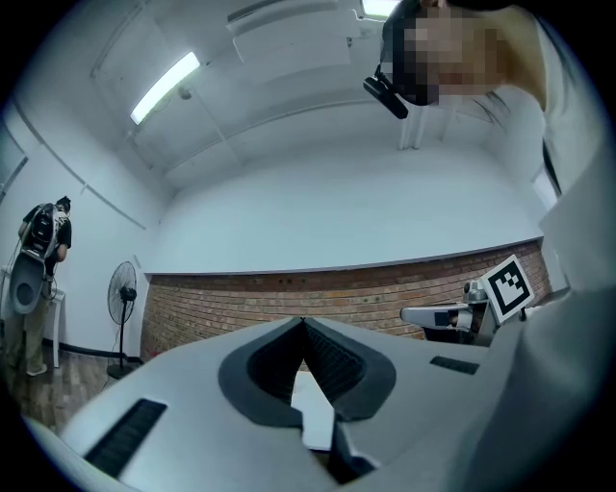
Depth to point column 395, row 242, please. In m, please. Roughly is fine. Roughly 0.99 meters.
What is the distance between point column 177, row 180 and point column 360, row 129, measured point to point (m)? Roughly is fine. Roughly 3.28 meters.
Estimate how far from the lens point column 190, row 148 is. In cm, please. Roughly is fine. Roughly 175 centimeters.
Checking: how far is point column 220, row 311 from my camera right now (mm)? Roughly 1195 millimeters.
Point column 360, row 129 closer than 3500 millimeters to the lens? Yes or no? Yes.
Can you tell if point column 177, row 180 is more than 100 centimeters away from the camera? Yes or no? Yes.
